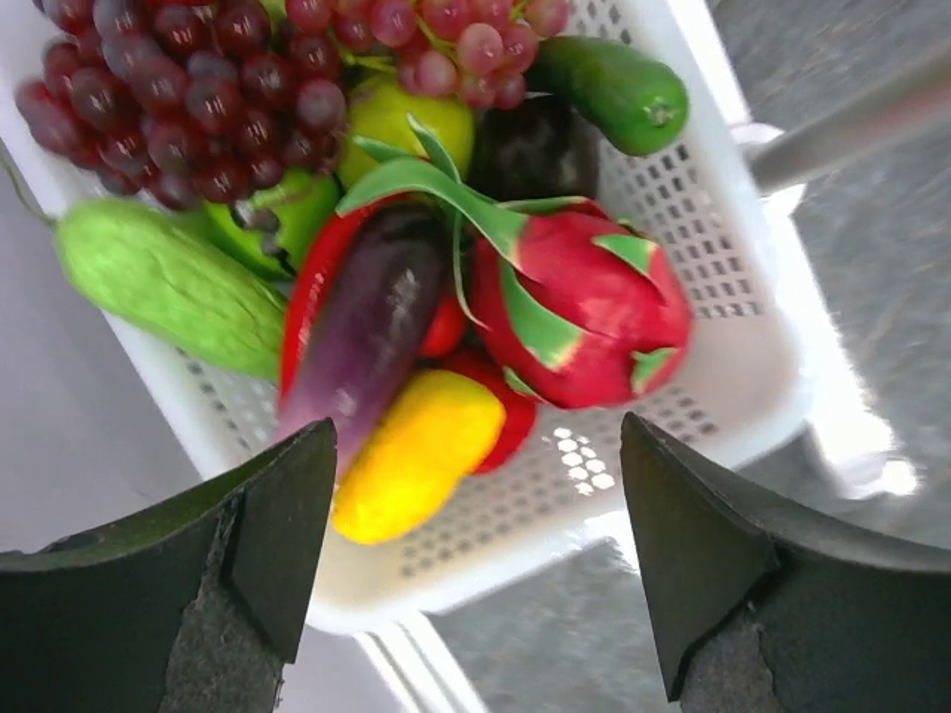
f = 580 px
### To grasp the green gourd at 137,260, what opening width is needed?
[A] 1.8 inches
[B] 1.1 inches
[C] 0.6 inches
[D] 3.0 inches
A

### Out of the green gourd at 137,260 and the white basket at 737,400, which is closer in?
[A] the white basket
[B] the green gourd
B

